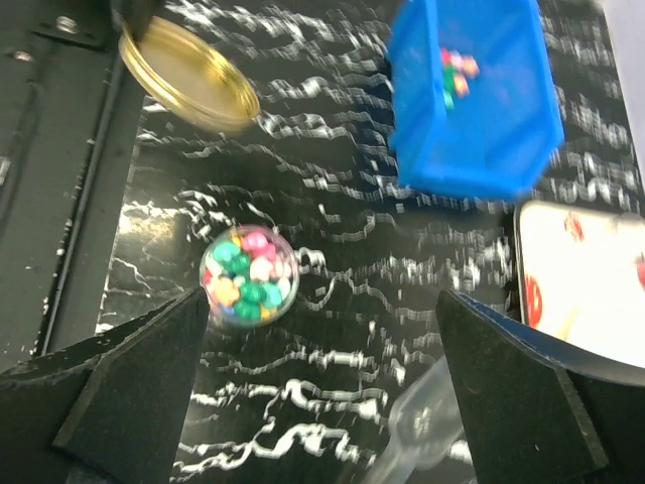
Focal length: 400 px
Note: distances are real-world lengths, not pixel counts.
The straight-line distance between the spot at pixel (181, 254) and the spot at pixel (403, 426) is 27 centimetres.
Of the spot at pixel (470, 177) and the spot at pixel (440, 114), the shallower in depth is the spot at pixel (440, 114).
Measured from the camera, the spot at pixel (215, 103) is 23 centimetres away.
